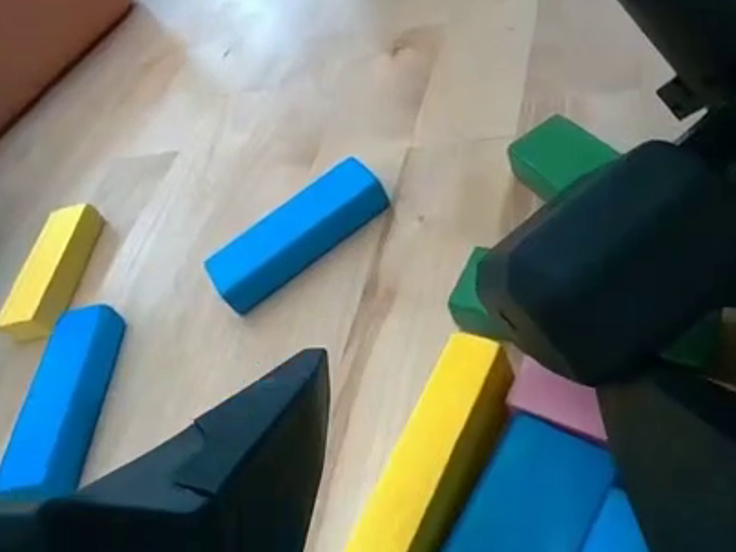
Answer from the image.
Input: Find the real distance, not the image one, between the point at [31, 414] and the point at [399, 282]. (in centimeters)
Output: 14 cm
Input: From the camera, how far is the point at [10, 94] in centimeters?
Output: 43 cm
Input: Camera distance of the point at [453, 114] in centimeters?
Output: 26 cm
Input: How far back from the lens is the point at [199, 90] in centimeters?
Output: 36 cm
